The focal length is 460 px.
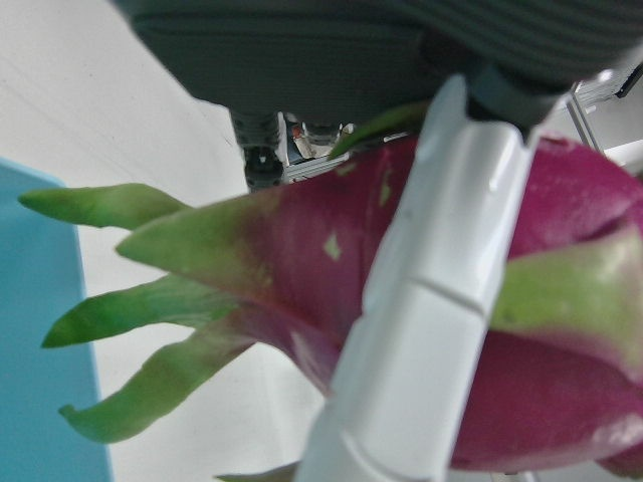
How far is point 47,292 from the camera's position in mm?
269

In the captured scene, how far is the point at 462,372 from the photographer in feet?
0.228

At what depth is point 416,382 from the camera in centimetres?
6.8

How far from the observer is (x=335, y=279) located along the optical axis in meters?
0.098

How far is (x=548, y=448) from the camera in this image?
0.089m

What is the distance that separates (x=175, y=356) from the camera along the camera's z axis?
14.9cm

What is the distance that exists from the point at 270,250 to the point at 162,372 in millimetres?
72

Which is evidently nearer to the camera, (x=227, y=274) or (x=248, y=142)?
(x=227, y=274)

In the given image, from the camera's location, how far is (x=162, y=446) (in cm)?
48.9

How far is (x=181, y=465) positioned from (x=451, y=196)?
0.541 metres

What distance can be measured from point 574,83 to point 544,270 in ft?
0.102

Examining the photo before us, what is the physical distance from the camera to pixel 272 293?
0.106m

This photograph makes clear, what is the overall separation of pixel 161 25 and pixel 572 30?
6.8 centimetres

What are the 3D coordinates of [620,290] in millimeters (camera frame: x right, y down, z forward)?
(51, 9, 79)

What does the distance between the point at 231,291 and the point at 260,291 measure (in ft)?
0.039

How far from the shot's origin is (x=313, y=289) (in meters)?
0.101

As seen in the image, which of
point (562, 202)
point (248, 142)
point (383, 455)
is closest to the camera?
point (383, 455)

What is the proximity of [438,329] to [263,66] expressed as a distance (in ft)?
0.196

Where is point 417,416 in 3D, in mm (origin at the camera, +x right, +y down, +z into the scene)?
(14, 26, 67)

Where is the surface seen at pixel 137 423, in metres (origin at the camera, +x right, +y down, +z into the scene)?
(-0.070, 0.069, 0.174)

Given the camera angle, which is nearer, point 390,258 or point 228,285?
point 390,258

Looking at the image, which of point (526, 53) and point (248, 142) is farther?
point (248, 142)

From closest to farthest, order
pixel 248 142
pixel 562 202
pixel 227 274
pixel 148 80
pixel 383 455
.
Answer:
pixel 383 455, pixel 562 202, pixel 227 274, pixel 248 142, pixel 148 80
